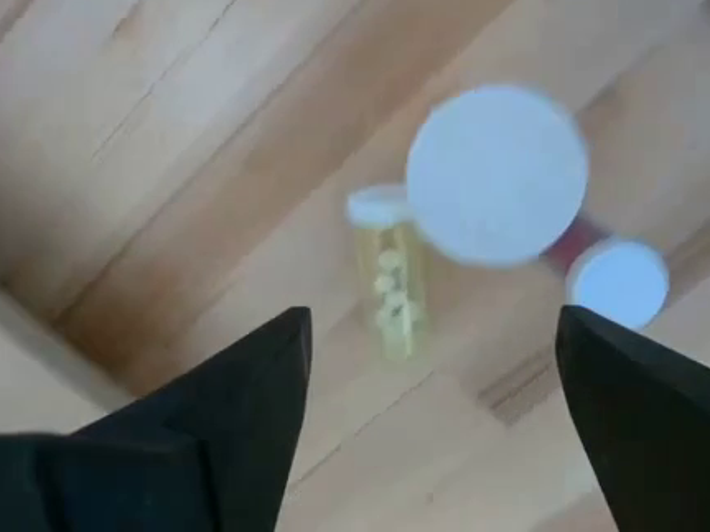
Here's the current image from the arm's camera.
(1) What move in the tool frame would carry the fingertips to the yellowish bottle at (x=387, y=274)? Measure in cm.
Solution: left: 1.2 cm, down: 3.4 cm and forward: 10.0 cm
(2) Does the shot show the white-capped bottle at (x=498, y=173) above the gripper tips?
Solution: yes
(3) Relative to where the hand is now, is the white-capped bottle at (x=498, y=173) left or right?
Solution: right
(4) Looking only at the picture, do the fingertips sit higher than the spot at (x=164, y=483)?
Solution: yes
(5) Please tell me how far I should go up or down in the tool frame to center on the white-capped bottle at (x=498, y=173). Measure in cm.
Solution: up: 2.4 cm
